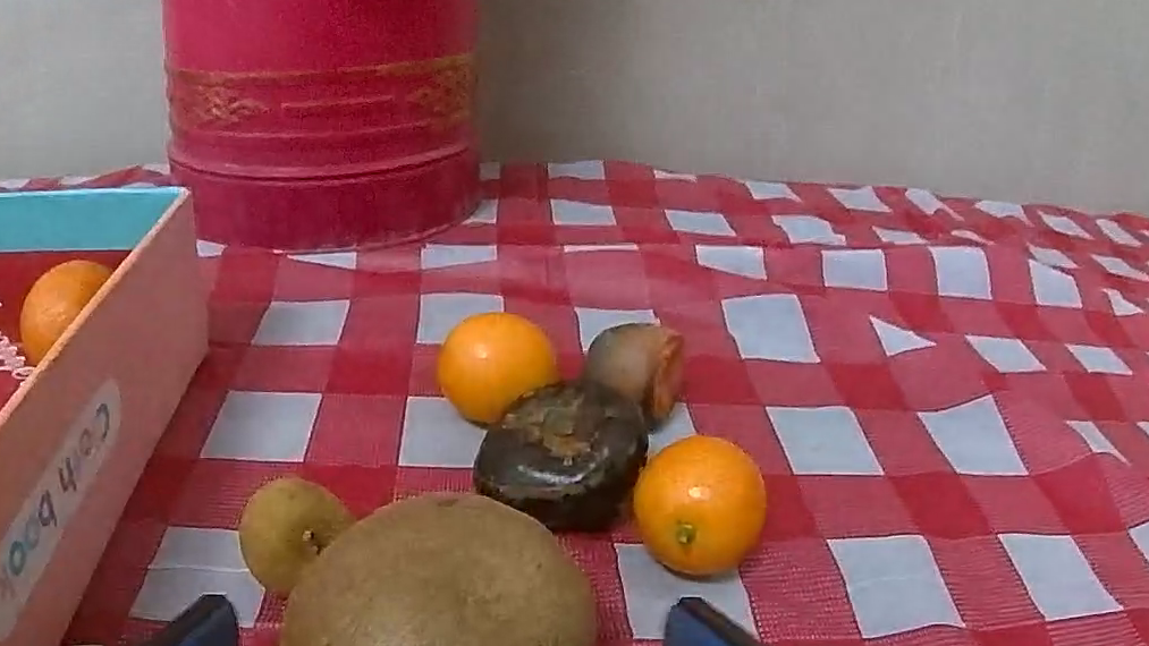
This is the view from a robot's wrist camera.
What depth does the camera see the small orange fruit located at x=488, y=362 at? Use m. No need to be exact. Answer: 0.23 m
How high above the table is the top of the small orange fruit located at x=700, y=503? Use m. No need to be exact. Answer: 0.03 m
